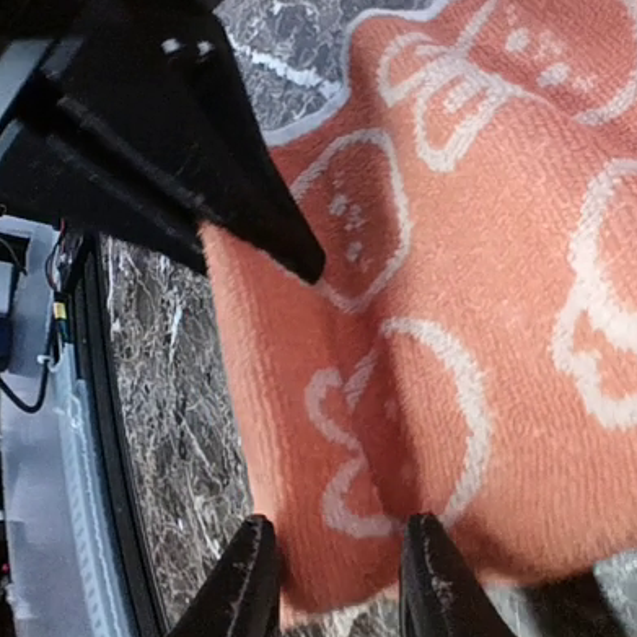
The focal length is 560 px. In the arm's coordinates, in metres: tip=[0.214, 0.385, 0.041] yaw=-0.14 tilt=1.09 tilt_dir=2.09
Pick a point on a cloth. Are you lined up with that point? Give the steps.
Cloth: pixel (566, 272)
Spot straight below the gripper: (338, 538)
Gap right in the image ~ 0.042 m
Gap up in the image ~ 0.043 m
Image right, in the arm's axes = (cos(yaw), sin(yaw)) = (cos(-0.14), sin(-0.14)) = (0.990, -0.140)
Image up, in the arm's axes = (-sin(yaw), cos(yaw)) = (0.140, 0.990)
Move = gap right * image right + gap up * image up = 0.042 * (0.990, -0.140) + 0.043 * (0.140, 0.990) = (0.048, 0.037) m
Target = tip + move = (0.214, 0.385) + (0.048, 0.037) = (0.262, 0.422) m
Length of the move = sqrt(0.048**2 + 0.037**2) = 0.061 m
Lined up (within 0.02 m)? 0.061 >= 0.02, so no
